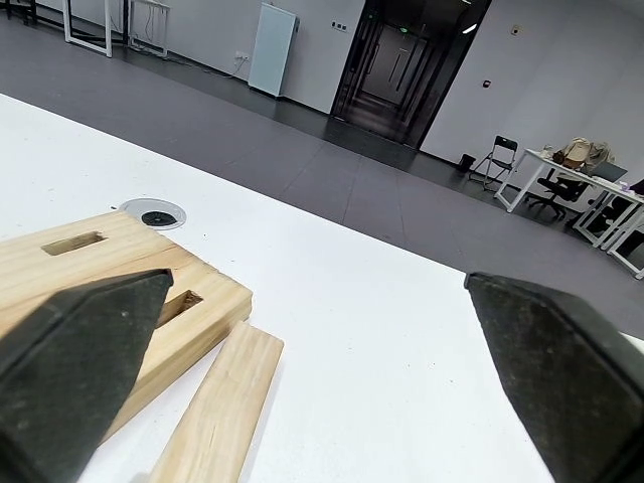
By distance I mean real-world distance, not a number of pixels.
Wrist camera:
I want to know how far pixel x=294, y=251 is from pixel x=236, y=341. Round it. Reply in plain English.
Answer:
The actual distance between pixel x=294, y=251 and pixel x=236, y=341 is close to 16 cm.
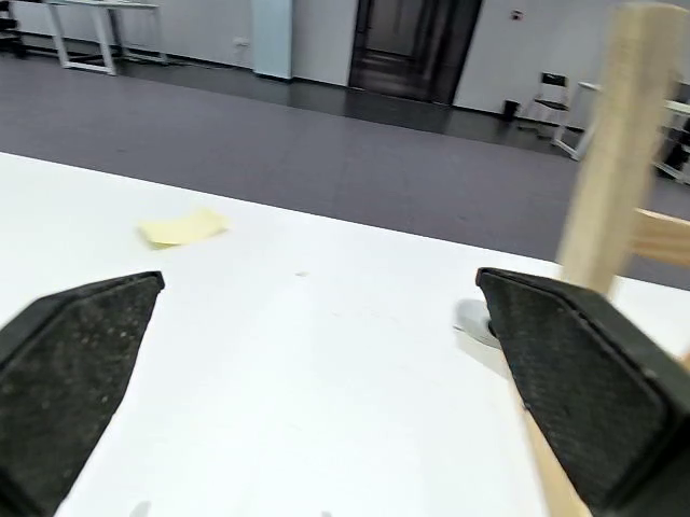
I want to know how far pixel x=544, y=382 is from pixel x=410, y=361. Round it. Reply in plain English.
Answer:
The actual distance between pixel x=544, y=382 and pixel x=410, y=361 is close to 21 cm.
